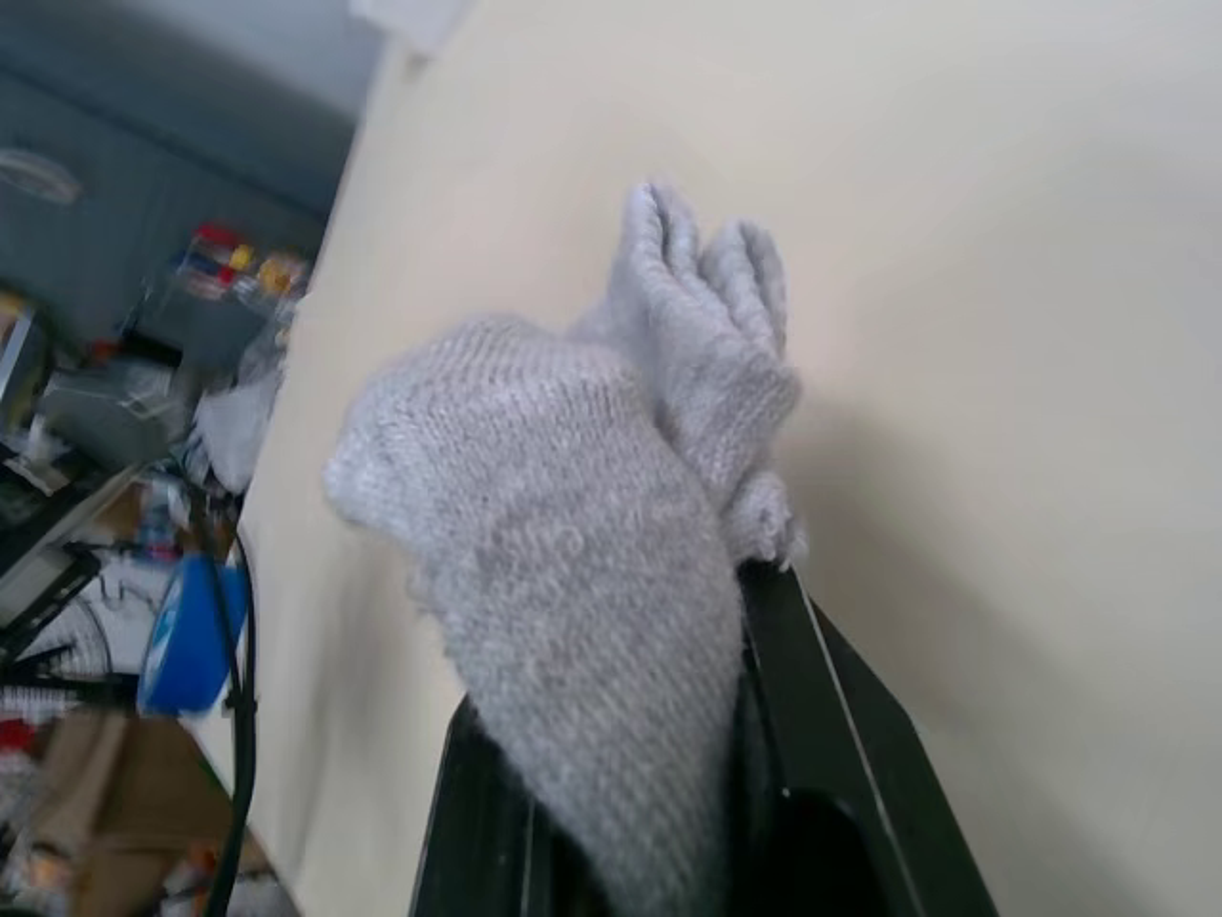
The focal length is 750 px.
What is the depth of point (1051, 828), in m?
0.09
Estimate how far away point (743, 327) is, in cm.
8.5
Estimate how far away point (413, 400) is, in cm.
6.9
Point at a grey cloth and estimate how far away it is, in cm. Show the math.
Pixel: (506, 453)
Edge pixels: (470, 696), (717, 529)
Size in pixels = sqrt((717 - 470)**2 + (696 - 529)**2) = 298 px
True size ~ 2.5 cm
Distance = focal length * true size / size in pixels = 750 * 2.5 / 298 = 6.3 cm
